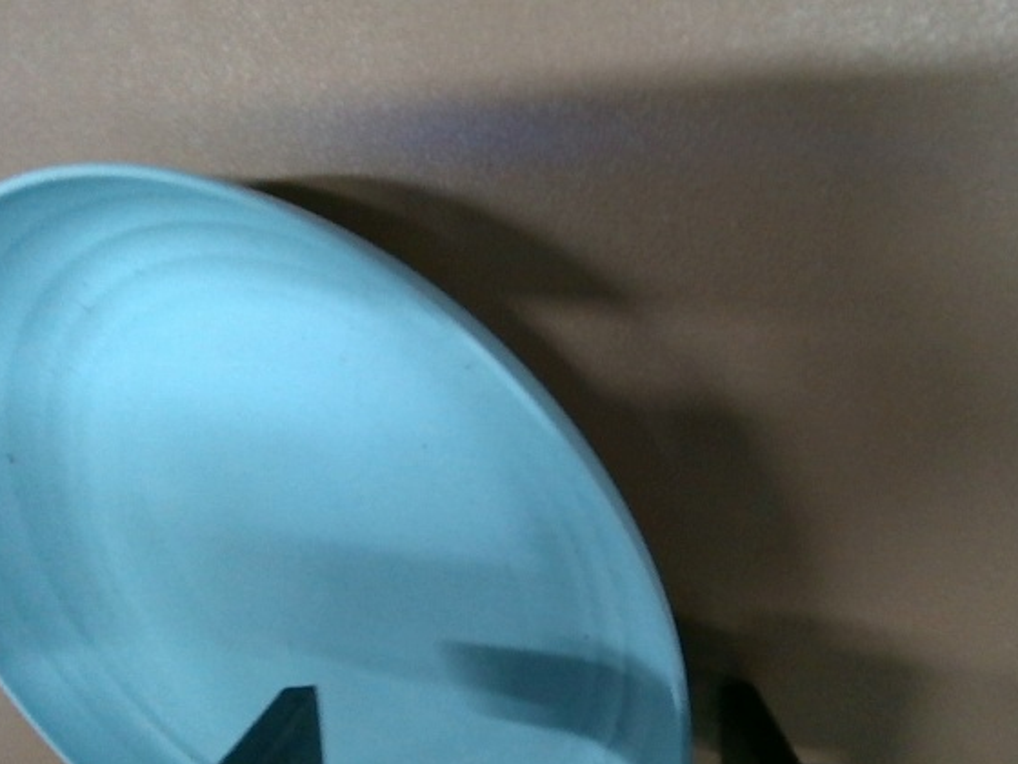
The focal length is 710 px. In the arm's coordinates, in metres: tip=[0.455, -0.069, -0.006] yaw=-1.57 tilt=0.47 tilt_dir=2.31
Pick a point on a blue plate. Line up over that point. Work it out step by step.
Blue plate: pixel (308, 528)
Where the gripper would land: (521, 695)
Error right in the picture: about -0.054 m
Error up in the picture: about 0.034 m
Picture right, in the arm's axes = (cos(yaw), sin(yaw)) = (cos(-1.57), sin(-1.57)) = (0.001, -1.000)
Picture up, in the arm's axes = (-sin(yaw), cos(yaw)) = (1.000, 0.001)
Move = error right * picture right + error up * picture up = -0.054 * (0.001, -1.000) + 0.034 * (1.000, 0.001) = (0.034, 0.054) m
Target = tip + move = (0.455, -0.069) + (0.034, 0.054) = (0.489, -0.015) m
Length of the move = sqrt(0.034^2 + 0.054^2) = 0.064 m
Lined up before the move (within 0.02 m)? 0.064 >= 0.02, so no
